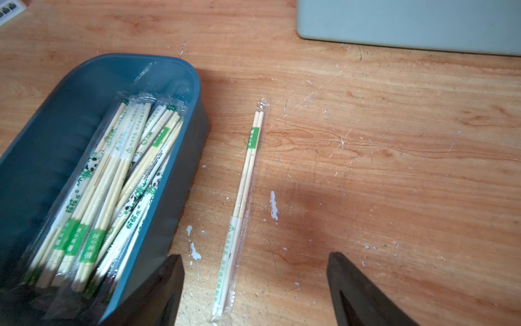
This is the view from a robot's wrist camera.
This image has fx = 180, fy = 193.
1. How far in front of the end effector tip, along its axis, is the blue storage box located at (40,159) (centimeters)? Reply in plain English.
To be level with the blue storage box located at (40,159), the gripper must still advance 11 cm.
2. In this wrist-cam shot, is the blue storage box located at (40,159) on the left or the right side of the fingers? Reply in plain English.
With respect to the fingers, the blue storage box located at (40,159) is located on the left.
